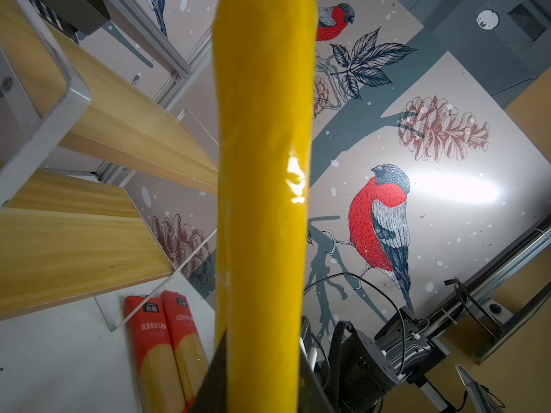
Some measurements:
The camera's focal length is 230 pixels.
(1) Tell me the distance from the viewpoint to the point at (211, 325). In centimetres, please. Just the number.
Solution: 63.1
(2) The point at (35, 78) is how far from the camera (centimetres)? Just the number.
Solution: 11.8
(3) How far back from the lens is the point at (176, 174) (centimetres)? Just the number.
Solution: 21.2
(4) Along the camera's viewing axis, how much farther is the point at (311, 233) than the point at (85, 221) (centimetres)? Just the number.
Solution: 40.9
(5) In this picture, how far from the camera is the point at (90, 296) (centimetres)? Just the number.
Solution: 25.8
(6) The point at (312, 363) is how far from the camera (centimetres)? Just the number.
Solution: 20.6
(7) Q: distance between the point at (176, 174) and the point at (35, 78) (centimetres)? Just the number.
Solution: 11.0
